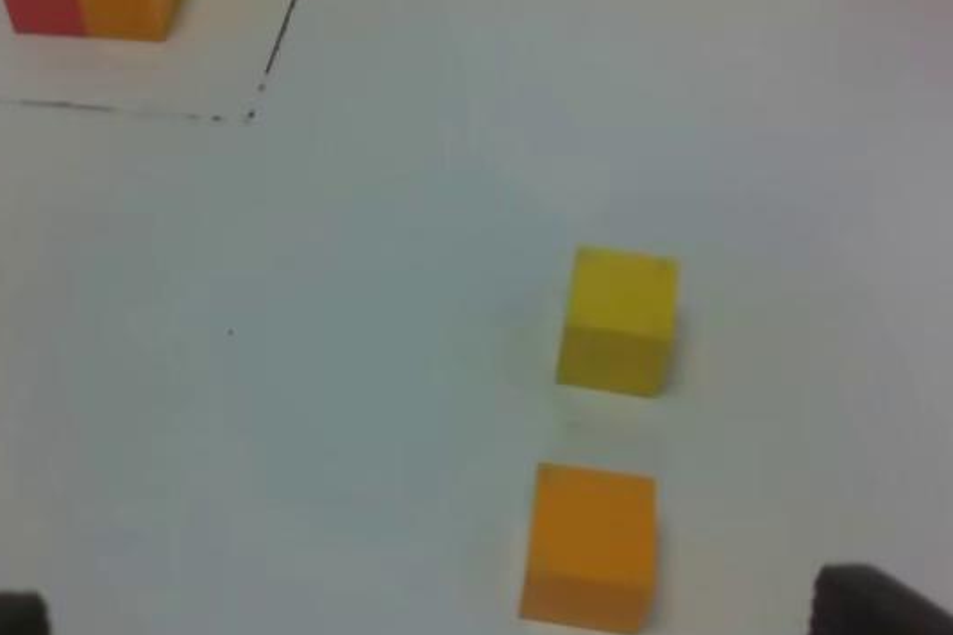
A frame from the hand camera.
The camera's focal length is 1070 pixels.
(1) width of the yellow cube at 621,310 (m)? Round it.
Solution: 0.04
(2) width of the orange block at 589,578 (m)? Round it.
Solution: 0.04
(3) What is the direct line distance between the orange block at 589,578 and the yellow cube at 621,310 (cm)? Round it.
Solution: 11
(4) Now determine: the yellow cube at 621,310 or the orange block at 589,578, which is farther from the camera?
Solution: yellow cube
